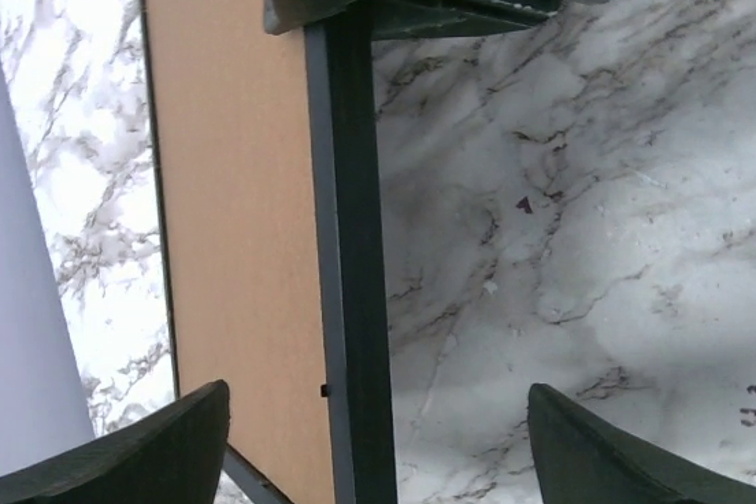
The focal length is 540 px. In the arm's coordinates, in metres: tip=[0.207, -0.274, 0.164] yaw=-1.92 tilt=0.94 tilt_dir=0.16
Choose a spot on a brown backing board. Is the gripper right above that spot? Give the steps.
Brown backing board: at (229, 82)
Going straight down, the gripper lands at: (551, 343)
Offset right in the picture ≈ -0.099 m
Offset up in the picture ≈ 0.114 m
Picture right, in the arm's axes = (cos(yaw), sin(yaw)) = (cos(-1.92), sin(-1.92)) = (-0.342, -0.940)
Picture up, in the arm's axes = (-sin(yaw), cos(yaw)) = (0.940, -0.342)
Move = offset right × picture right + offset up × picture up = -0.099 × (-0.342, -0.940) + 0.114 × (0.940, -0.342) = (0.141, 0.054) m
Target = tip + move = (0.207, -0.274) + (0.141, 0.054) = (0.348, -0.220) m
Distance to move = √(0.141² + 0.054²) = 0.151 m
Lined up (within 0.02 m)? 0.151 ≥ 0.02, so no
